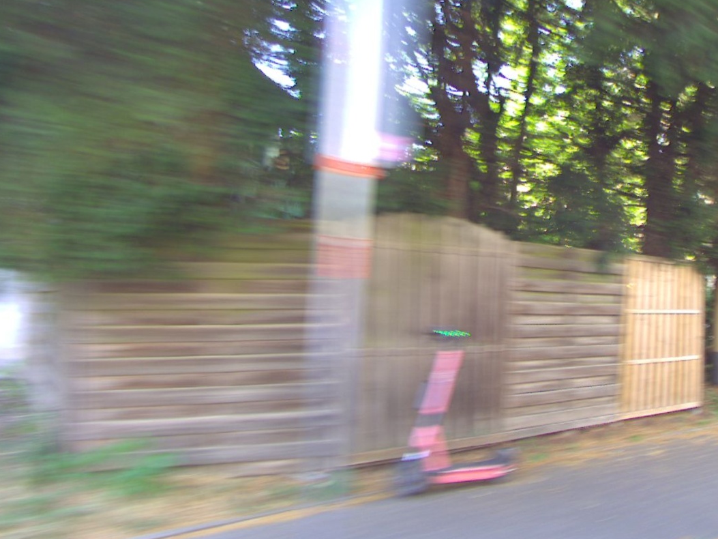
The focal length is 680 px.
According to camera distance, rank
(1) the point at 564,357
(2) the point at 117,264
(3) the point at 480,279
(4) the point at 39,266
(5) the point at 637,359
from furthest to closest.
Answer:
(5) the point at 637,359, (1) the point at 564,357, (3) the point at 480,279, (2) the point at 117,264, (4) the point at 39,266

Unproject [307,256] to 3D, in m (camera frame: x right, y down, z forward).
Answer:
(-0.37, -0.08, 5.12)

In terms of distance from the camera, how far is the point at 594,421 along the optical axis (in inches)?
267

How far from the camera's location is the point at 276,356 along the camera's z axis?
4991 mm

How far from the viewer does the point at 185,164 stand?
14.2 ft

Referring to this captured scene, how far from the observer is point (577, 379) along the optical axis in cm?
667

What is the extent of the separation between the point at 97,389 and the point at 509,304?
3418 millimetres

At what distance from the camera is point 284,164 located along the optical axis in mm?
4533

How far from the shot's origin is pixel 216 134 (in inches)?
165

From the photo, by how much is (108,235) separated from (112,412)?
1.41 meters

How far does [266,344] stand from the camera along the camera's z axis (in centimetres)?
502

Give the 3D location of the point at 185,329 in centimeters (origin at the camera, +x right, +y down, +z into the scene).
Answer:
(-120, 42, 489)

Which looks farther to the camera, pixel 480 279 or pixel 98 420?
pixel 480 279

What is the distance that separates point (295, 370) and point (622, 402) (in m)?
3.98

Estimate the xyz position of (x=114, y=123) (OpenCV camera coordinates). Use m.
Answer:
(-1.31, -0.75, 3.92)

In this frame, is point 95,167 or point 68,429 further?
point 68,429

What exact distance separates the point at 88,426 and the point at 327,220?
7.02ft

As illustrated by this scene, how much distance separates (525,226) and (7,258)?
4.76 m

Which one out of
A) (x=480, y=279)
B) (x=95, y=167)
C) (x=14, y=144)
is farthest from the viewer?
(x=480, y=279)

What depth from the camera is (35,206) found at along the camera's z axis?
426cm

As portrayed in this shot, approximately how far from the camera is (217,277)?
4.96 meters

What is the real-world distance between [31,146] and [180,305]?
4.72ft

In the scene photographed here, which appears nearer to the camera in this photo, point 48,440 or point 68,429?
point 68,429
